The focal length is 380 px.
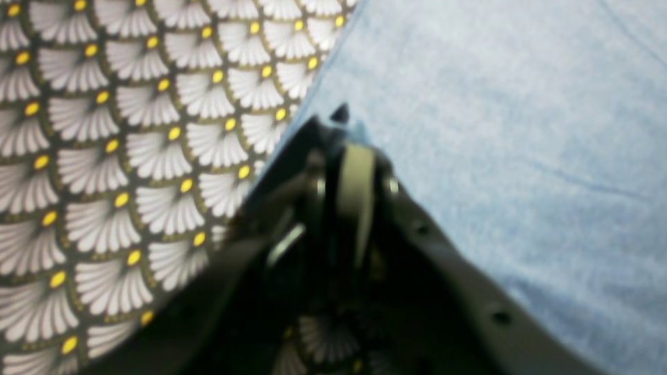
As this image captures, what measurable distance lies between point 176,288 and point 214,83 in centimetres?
10.9

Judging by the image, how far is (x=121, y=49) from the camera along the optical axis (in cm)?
20.1

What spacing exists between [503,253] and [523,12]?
7.73 inches

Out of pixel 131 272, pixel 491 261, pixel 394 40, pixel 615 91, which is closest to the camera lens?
pixel 131 272

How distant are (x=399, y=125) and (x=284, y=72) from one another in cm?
7.5

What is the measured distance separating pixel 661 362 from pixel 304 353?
22.4 centimetres

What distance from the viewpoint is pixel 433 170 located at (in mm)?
228

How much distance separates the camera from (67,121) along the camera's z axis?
0.183 meters

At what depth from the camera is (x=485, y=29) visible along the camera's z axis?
0.909 feet

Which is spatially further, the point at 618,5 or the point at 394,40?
the point at 618,5

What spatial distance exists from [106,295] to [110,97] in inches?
3.80

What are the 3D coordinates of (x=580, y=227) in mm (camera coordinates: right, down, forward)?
(162, 26, 243)

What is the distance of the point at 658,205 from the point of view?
0.267 m

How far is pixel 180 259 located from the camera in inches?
6.99

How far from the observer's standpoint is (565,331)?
0.708 feet

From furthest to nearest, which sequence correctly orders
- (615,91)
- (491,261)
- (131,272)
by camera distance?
1. (615,91)
2. (491,261)
3. (131,272)

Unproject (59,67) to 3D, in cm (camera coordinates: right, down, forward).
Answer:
(-13.5, -5.9, 19.0)

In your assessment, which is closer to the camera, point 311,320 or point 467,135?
point 311,320

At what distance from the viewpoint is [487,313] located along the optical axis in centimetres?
6.3

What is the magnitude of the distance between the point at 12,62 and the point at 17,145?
0.145 ft

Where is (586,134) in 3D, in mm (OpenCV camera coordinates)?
(184, -39, 271)

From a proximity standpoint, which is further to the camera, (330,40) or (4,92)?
(330,40)

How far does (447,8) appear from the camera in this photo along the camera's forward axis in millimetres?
274
